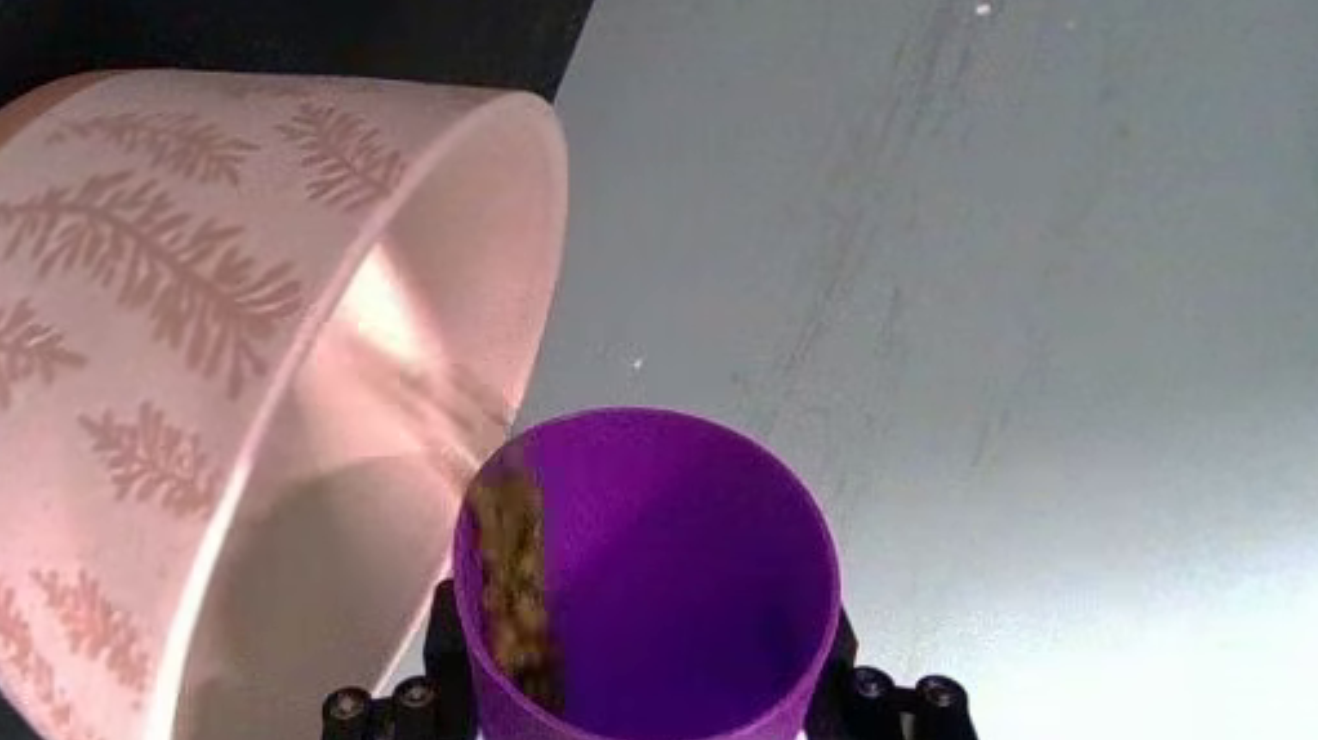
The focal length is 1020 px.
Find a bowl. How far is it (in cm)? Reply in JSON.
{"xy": [104, 321], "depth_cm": 13.0}
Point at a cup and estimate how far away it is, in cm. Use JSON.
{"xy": [648, 584], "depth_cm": 16.5}
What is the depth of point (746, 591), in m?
0.158
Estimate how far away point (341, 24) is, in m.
0.262
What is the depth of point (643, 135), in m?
0.752
